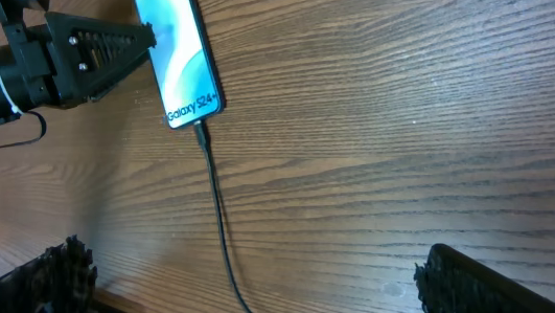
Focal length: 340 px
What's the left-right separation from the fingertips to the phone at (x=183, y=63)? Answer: 3.0 in to the left.
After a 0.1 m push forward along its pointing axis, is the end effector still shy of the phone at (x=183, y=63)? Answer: yes
